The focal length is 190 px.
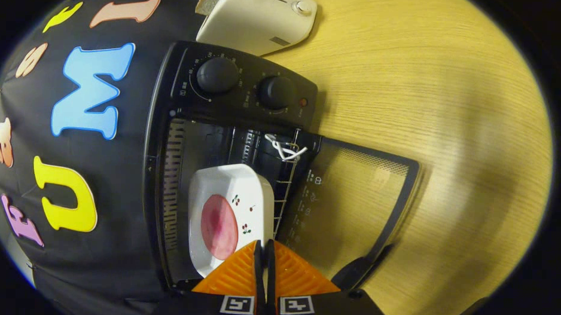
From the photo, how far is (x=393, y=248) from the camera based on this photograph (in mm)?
124

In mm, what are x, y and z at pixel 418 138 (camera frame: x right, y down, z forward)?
(110, -18, 123)

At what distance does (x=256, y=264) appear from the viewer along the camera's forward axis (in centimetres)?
10.1

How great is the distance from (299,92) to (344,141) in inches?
3.28

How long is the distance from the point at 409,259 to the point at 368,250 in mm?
41

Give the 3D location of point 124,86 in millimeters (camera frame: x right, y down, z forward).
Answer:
(-481, -263, 410)

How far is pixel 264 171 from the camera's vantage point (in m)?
0.223

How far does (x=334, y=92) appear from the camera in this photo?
20.2 centimetres

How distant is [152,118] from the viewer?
0.426ft

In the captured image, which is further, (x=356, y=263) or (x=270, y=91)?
(x=270, y=91)

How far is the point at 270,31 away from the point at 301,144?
0.668ft

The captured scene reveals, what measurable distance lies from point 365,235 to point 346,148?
9.1cm

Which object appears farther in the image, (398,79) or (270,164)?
(270,164)

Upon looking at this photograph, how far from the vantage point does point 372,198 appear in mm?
143

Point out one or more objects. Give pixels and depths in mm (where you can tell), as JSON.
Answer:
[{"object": "square glossy dish", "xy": [251, 192]}, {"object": "open black toaster oven", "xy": [168, 124], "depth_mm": 142}]

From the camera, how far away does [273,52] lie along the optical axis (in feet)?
1.044

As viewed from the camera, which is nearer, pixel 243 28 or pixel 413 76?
pixel 413 76

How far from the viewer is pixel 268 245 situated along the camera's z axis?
4.98 inches
